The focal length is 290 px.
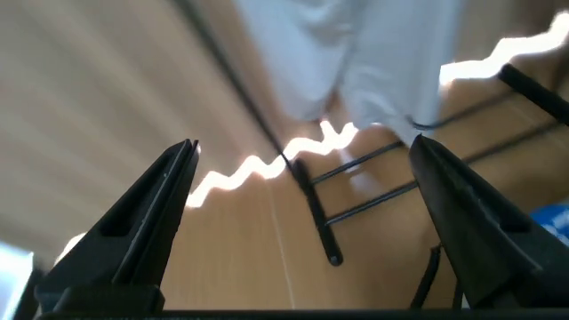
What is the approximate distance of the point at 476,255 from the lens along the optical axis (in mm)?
127

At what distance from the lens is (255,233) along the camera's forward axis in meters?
0.950

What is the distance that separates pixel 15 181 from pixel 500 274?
46.57 inches

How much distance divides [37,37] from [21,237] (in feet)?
2.717

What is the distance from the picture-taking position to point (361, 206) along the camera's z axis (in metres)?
0.856

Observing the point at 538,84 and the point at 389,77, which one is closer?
the point at 389,77

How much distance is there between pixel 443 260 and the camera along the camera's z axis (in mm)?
705

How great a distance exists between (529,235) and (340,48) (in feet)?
1.686

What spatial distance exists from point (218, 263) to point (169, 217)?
0.861 meters

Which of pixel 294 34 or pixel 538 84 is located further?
pixel 538 84

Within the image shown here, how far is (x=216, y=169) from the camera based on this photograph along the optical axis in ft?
3.425

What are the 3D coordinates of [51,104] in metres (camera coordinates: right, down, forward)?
(-0.586, -0.140, 0.731)

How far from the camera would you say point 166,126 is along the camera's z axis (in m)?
0.867

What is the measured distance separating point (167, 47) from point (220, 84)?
0.162 m

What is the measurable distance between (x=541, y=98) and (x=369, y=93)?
0.563 meters

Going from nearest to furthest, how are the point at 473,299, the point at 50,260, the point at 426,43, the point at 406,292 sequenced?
the point at 473,299 → the point at 426,43 → the point at 406,292 → the point at 50,260

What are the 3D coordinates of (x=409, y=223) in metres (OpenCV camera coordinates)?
(0.350, 0.176, 0.785)

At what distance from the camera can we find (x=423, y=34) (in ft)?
1.526

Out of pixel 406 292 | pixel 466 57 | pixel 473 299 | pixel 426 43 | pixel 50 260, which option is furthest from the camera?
pixel 50 260

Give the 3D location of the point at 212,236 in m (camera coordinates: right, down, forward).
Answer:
(-0.238, 0.268, 1.010)

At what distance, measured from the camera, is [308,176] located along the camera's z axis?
0.982m

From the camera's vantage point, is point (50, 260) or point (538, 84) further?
point (50, 260)

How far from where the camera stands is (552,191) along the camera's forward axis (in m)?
0.698
